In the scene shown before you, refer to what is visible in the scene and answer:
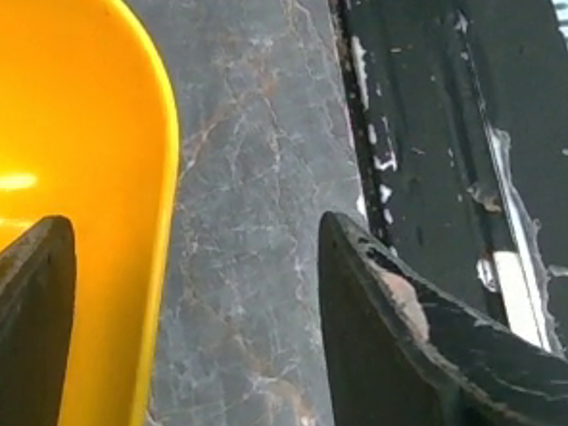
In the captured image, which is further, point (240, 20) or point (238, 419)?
point (240, 20)

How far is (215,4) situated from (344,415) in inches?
14.88

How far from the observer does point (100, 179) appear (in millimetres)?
144

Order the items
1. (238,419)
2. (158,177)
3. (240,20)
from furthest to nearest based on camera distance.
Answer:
(240,20) → (238,419) → (158,177)

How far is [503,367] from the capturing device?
8.4 centimetres

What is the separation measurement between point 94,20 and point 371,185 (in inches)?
12.33

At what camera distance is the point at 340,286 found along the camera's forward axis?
13.2cm

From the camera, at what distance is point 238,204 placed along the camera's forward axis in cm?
43.1

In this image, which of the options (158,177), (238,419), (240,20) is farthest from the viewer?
(240,20)

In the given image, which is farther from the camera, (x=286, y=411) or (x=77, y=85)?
(x=286, y=411)

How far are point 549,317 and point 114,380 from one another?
0.313 m

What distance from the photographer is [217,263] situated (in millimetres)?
420

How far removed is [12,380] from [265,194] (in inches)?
13.07

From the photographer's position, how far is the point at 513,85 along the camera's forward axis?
17.57 inches

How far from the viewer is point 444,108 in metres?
0.445

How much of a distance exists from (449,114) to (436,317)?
0.358 m

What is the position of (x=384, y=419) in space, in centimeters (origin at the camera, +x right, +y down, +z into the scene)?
(1.2, 2.5, 10.5)

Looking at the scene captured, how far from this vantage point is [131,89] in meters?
0.139

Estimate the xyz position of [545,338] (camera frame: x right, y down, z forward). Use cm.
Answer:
(11.8, 5.6, 40.0)

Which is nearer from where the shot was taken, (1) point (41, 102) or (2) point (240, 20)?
(1) point (41, 102)

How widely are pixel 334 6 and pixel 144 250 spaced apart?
1.239 ft

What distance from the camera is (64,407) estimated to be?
0.133 m

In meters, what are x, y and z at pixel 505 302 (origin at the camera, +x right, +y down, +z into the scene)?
(0.103, 0.041, 0.409)
